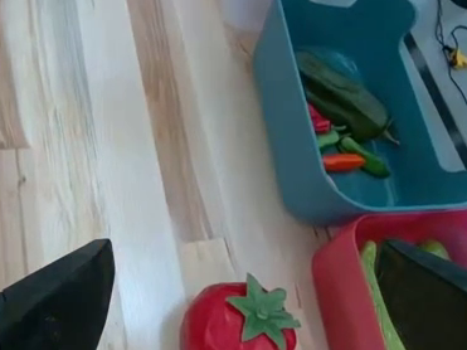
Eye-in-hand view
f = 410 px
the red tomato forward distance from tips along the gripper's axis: 83 millimeters
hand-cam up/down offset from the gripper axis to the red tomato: down by 95 millimeters
